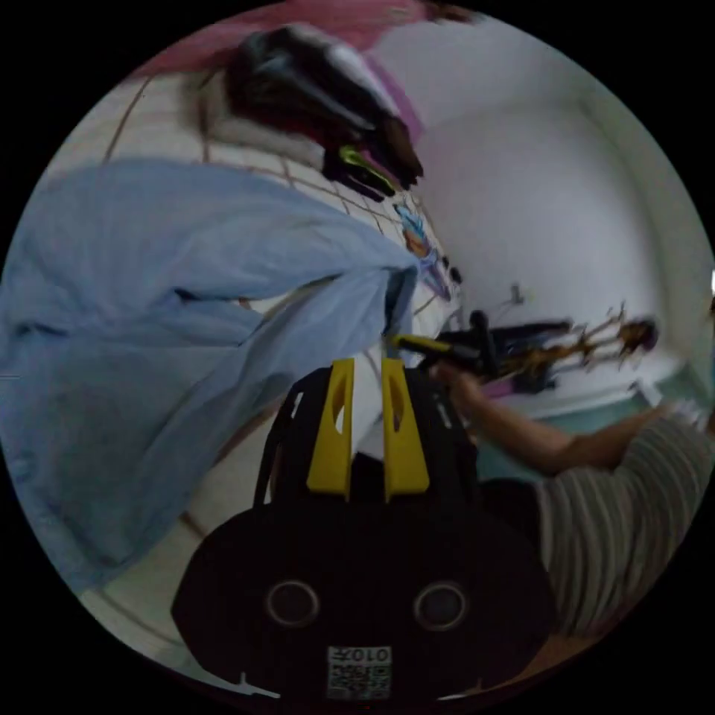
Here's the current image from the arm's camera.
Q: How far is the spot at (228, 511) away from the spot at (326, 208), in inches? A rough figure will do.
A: Around 24 inches
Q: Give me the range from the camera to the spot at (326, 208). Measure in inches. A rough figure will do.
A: Around 17 inches
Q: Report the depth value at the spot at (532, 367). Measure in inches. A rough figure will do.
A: Around 44 inches
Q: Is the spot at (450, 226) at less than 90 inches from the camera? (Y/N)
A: Y
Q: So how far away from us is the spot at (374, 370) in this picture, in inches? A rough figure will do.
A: Around 18 inches
